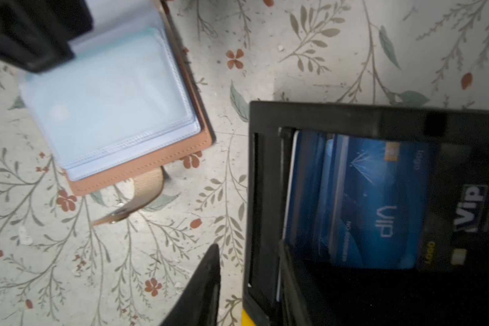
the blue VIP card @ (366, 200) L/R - right
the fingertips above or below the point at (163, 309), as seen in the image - above
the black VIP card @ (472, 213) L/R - right
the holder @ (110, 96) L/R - left
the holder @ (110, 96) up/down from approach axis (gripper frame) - up: 2.1 inches
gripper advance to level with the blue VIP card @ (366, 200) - 1.5 inches
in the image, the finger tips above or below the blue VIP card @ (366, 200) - below
